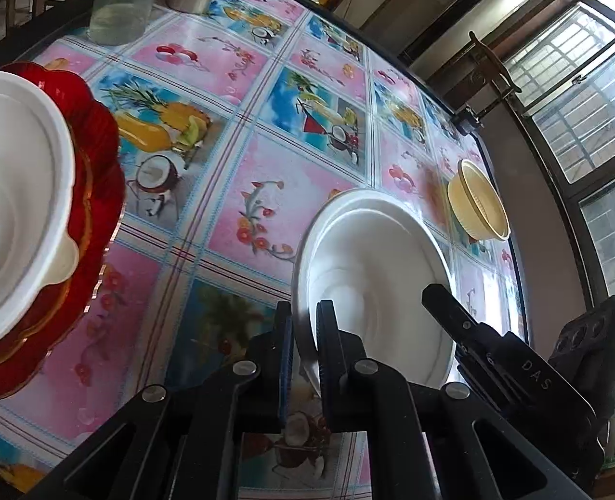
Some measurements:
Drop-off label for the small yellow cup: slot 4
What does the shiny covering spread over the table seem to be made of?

Plastic or vinyl

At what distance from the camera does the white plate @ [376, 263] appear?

187 mm

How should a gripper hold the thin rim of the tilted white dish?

Gently, without squeezing hard

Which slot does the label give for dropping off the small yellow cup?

The label gives slot 4.

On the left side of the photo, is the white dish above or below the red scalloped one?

Above

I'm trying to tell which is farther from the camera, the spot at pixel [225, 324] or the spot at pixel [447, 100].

the spot at pixel [447, 100]

